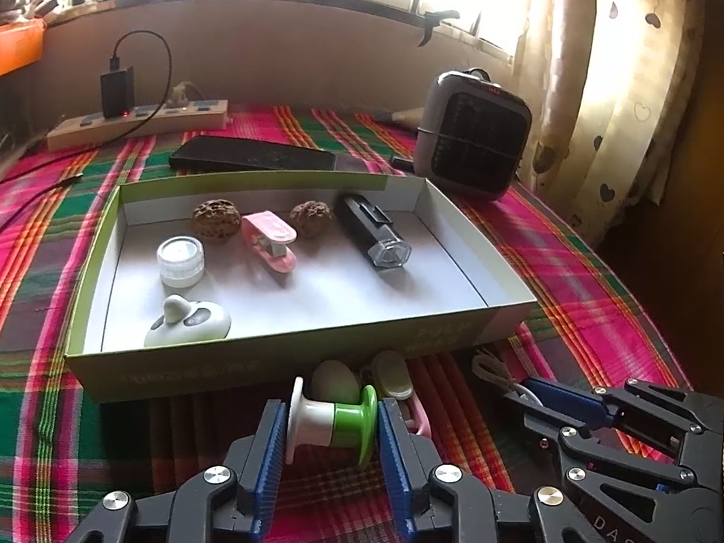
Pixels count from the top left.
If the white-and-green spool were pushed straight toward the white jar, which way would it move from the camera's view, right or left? left
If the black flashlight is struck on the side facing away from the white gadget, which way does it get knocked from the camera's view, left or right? left
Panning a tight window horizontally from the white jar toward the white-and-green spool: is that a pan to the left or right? right
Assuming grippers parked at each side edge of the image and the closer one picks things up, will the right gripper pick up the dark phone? no
